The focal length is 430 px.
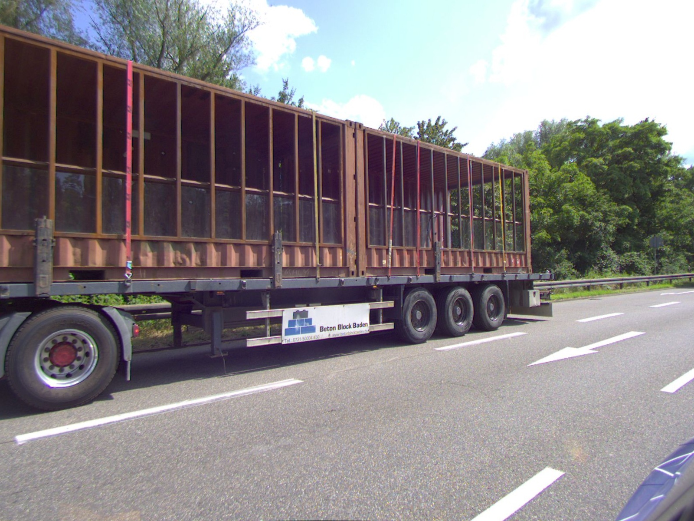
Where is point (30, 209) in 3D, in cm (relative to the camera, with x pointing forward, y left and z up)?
(625, 480, 75)

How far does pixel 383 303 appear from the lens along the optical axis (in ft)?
25.3

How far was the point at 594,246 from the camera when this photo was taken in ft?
108

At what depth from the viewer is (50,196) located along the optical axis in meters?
6.41

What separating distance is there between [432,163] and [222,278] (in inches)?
259

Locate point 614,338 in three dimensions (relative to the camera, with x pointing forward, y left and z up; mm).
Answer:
(8594, -5124, -1447)

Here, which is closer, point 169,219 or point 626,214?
point 169,219

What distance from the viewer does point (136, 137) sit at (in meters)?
5.03

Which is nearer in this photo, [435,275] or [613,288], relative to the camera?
[435,275]

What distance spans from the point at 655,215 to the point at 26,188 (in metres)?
46.0

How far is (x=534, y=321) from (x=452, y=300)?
3635 mm

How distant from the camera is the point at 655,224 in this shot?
41.3 meters

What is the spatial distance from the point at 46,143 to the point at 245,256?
367 cm

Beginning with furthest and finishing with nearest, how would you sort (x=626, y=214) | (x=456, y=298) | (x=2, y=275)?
(x=626, y=214) → (x=456, y=298) → (x=2, y=275)

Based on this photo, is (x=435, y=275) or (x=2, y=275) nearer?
(x=2, y=275)

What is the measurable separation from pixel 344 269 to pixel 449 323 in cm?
304

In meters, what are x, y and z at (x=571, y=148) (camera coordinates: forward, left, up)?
(41.72, -21.06, 10.11)

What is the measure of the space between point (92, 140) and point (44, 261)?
3.28 meters

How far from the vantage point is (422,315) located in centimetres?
849

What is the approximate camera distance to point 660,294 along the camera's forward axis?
21.2 m

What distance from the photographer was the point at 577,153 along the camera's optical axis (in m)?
37.6

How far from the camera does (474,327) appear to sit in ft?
34.4

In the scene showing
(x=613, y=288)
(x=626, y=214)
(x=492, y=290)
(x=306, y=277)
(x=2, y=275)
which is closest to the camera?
(x=2, y=275)
